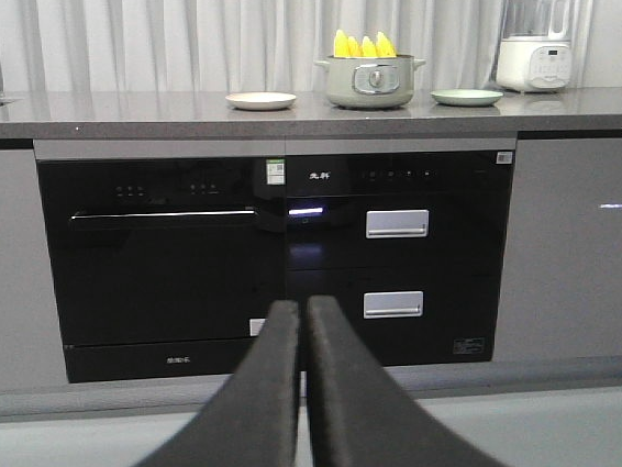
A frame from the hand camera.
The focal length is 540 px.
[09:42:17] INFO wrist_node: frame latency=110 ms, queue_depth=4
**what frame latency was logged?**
110 ms

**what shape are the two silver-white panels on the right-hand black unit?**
rectangular, wider than tall

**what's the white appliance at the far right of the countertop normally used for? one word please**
cooking

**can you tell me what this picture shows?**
a kitchen counter with black built-in appliances below it, and plates, a pot holding yellow things and a white cooker on top.

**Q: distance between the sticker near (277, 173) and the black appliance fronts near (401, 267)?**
0.42 m

